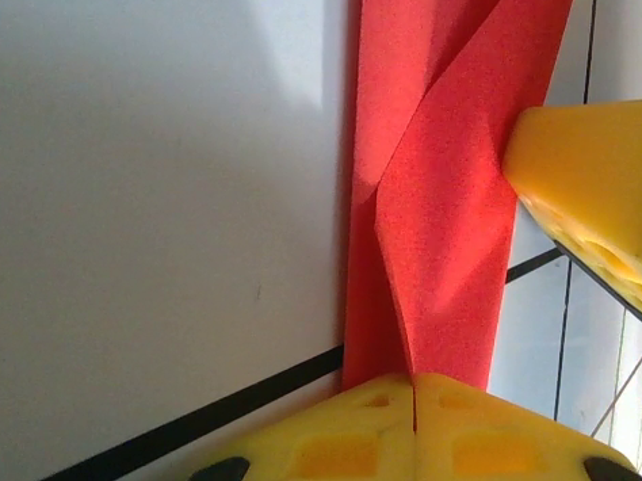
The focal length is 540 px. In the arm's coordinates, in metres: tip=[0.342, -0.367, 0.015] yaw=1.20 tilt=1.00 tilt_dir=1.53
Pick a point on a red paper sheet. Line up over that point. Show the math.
Red paper sheet: pixel (466, 6)
Where the gripper would land: (373, 387)
Gap right in the image ≈ 0.027 m
Gap up in the image ≈ 0.069 m
Image right, in the arm's axes = (cos(yaw), sin(yaw)) = (cos(1.20), sin(1.20)) = (0.362, 0.932)
Image up, in the arm's axes = (-sin(yaw), cos(yaw)) = (-0.932, 0.362)
Move = gap right * image right + gap up * image up = 0.027 * (0.362, 0.932) + 0.069 * (-0.932, 0.362) = (-0.055, 0.050) m
Goal = tip + move = (0.342, -0.367) + (-0.055, 0.050) = (0.287, -0.317) m
Distance to move = sqrt((-0.055)^2 + 0.050^2) = 0.074 m
Already lined up (within 0.02 m)? 0.074 >= 0.02, so no
